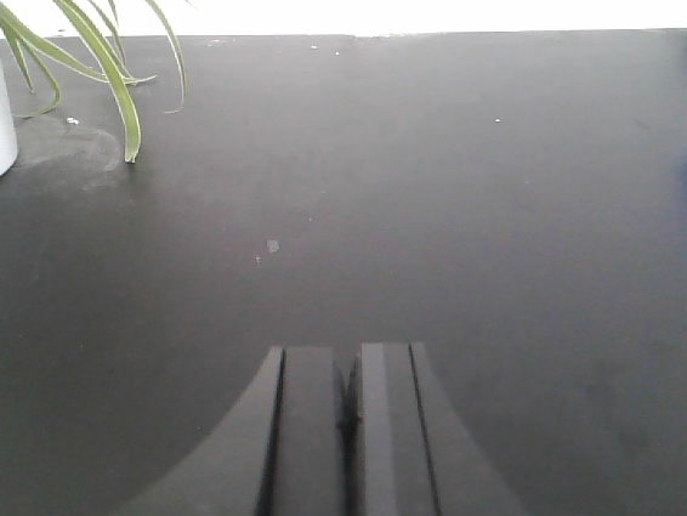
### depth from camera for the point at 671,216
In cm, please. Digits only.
42

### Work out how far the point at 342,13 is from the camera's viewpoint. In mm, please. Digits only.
792

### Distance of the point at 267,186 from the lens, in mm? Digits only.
460

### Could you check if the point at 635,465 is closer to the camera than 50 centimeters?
yes

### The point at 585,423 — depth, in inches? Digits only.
11

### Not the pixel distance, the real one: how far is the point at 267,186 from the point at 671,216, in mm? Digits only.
290

